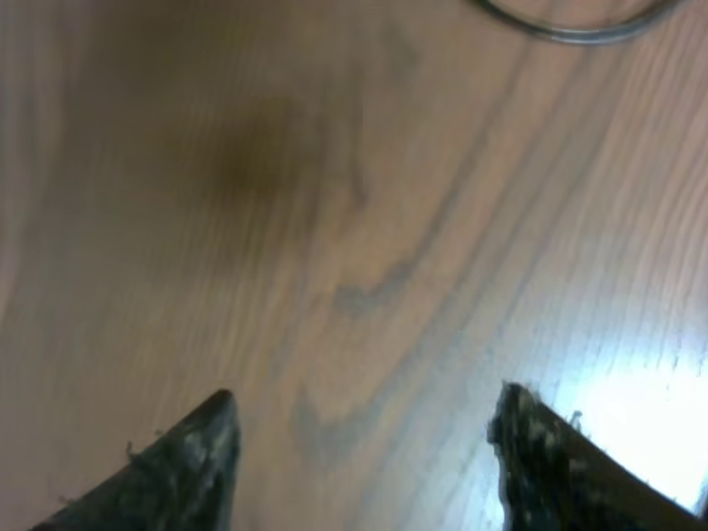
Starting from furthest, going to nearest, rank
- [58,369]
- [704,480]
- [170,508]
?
[58,369], [704,480], [170,508]

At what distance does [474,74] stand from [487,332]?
0.421 feet

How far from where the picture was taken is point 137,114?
0.266 m

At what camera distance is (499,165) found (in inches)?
9.23

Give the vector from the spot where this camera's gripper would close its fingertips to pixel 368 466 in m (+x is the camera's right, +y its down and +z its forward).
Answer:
(0.007, 0.070, 0.152)

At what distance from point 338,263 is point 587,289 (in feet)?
0.403

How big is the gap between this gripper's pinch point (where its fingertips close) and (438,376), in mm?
153

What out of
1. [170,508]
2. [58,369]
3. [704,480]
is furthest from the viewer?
[58,369]

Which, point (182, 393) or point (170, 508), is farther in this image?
point (182, 393)

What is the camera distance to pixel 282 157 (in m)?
0.253

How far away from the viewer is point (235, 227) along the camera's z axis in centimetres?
25.7

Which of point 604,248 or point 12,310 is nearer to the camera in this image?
point 604,248

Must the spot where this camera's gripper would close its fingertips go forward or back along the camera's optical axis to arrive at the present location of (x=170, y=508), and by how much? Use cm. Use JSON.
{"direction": "back", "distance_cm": 2.7}

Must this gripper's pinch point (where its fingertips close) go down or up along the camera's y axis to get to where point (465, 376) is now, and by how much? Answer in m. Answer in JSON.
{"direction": "down", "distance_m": 0.021}

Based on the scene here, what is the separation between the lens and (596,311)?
0.228 meters

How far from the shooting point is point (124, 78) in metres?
0.267

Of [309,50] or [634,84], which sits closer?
[634,84]

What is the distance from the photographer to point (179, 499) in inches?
2.77

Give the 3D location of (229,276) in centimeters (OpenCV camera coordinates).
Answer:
(-6.7, 0.6, 25.8)

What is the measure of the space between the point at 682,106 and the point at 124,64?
289mm

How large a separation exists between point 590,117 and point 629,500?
0.700ft

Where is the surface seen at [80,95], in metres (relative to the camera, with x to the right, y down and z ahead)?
(-0.156, -0.097, 0.271)

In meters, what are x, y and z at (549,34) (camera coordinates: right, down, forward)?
(0.095, -0.112, 0.230)

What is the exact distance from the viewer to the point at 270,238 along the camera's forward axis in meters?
0.254

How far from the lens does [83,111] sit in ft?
0.891

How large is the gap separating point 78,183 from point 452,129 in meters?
0.210

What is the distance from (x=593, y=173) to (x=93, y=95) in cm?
27.1
